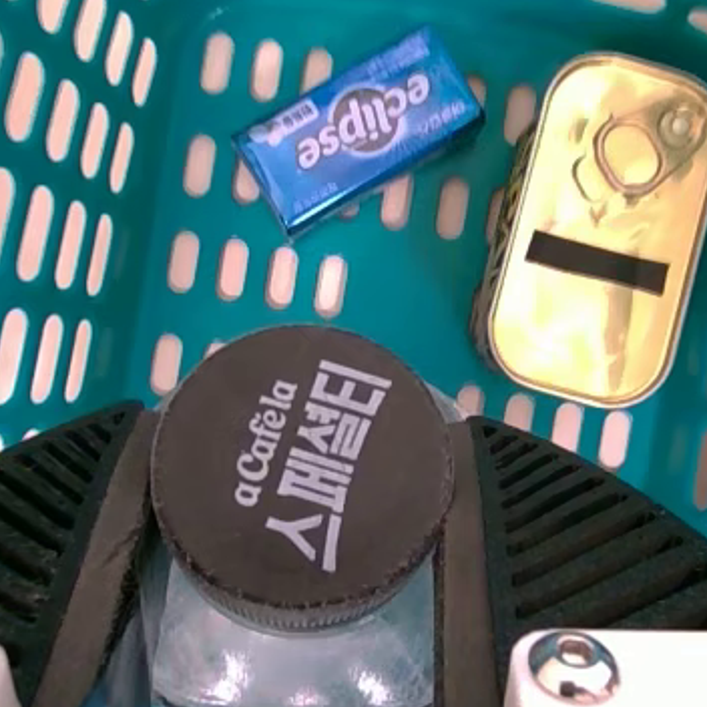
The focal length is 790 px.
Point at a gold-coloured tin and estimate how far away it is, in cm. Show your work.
Location: (615, 173)
Edges: (557, 393), (642, 62)
Span in the image = sqrt((642 - 557)^2 + (393 - 62)^2) = 342 px
Real span ≈ 10.1 cm
Distance = focal length * real span / span in the image = 790 * 10.1 / 342 = 23.3 cm
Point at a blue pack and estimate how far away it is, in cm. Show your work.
Location: (402, 105)
Edges: (262, 185), (461, 72)
Span in the image = sqrt((461 - 262)^2 + (185 - 72)^2) = 229 px
Real span ≈ 7.5 cm
Distance = focal length * real span / span in the image = 790 * 7.5 / 229 = 25.9 cm
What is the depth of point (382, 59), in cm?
25.6
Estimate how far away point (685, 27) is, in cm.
25.1
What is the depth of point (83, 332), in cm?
24.7
